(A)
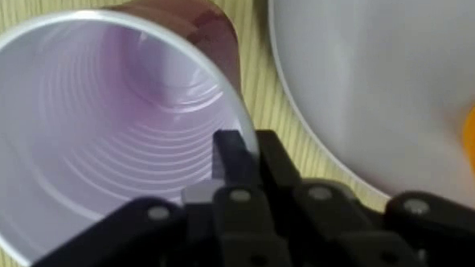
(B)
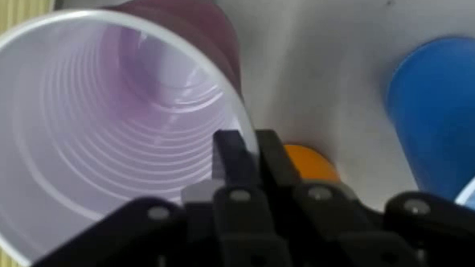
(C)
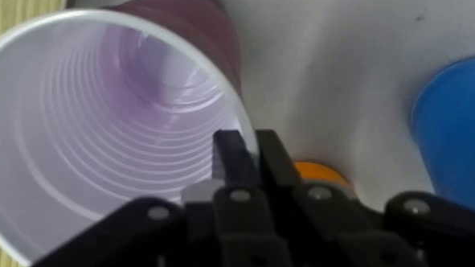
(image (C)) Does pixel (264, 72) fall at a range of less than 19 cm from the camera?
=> No.
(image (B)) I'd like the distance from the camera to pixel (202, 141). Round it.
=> 26 cm.
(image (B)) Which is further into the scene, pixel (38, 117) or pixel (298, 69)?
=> Pixel (298, 69).
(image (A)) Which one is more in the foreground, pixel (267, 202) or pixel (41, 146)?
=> Pixel (267, 202).
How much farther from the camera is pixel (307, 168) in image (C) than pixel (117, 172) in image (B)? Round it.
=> 9 cm.
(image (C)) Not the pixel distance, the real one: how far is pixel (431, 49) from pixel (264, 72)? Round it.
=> 8 cm.
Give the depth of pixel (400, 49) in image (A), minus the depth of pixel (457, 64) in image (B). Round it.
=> 5 cm.
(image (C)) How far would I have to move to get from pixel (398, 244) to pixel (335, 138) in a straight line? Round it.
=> 20 cm.
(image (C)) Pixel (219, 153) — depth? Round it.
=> 15 cm.
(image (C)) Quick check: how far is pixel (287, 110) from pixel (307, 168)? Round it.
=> 3 cm.
